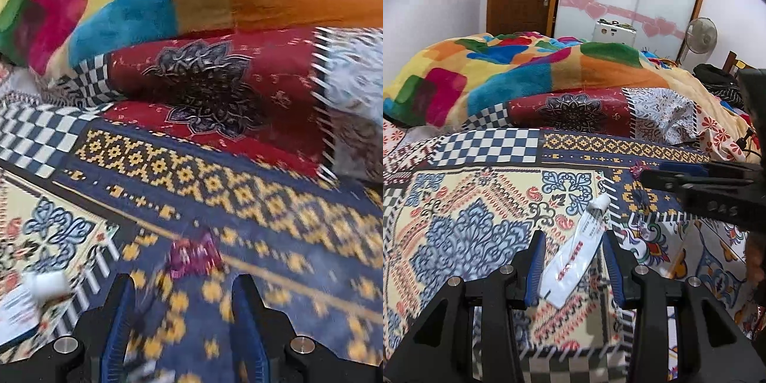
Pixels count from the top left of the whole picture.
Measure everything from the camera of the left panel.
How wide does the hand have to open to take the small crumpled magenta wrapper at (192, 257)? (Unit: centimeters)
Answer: I'd say 3 centimeters.
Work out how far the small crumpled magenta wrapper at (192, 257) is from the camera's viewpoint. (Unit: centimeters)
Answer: About 16 centimeters.
